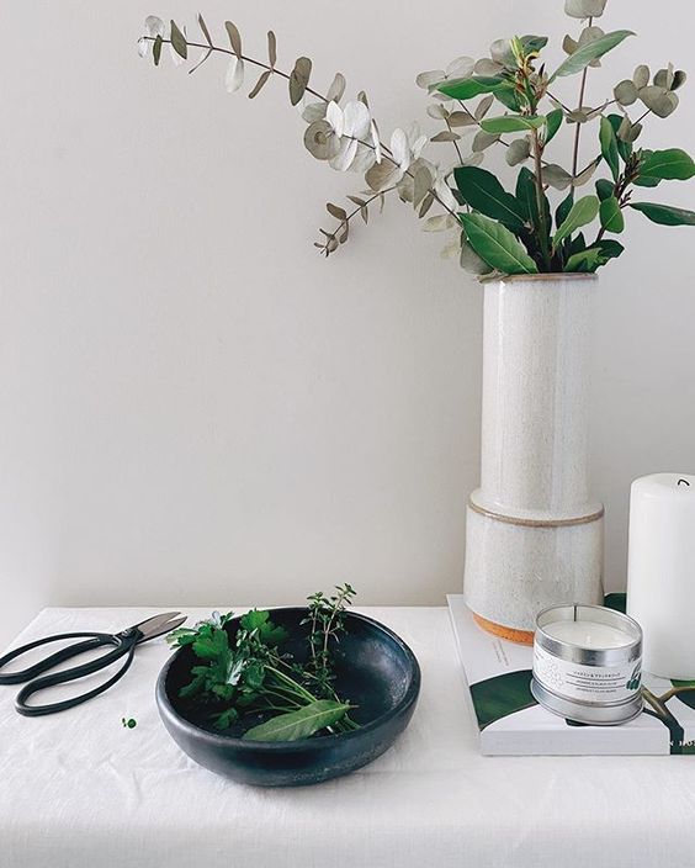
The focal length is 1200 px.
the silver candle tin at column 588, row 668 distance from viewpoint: 79.6cm
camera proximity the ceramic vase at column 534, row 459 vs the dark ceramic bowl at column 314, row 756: the dark ceramic bowl
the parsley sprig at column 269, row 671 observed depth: 85.1cm
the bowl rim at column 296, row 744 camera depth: 74.6cm
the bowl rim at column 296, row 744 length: 16.9cm
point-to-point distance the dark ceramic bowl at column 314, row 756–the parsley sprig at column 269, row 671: 11.4cm
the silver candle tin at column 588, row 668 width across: 8.3cm
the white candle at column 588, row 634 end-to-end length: 6.2cm
